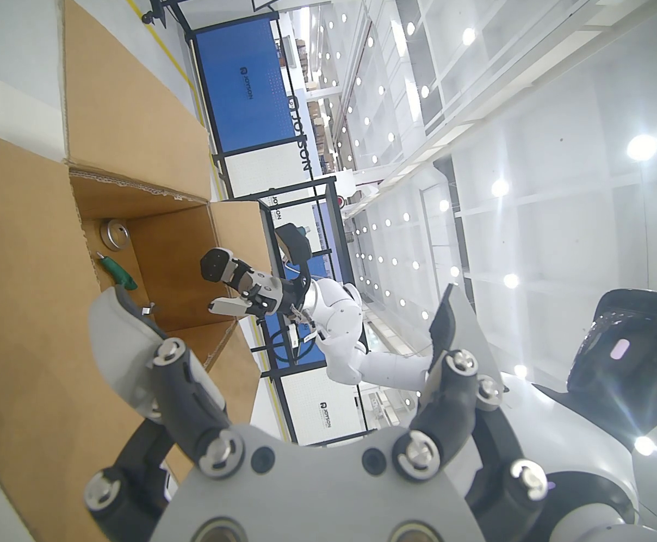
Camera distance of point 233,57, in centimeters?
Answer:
288 centimeters.
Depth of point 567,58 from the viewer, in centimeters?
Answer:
309 centimeters.
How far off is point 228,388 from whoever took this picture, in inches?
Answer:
14 inches.
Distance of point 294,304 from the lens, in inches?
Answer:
17 inches.
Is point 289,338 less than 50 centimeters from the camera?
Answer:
No.
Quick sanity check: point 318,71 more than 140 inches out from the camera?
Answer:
Yes.
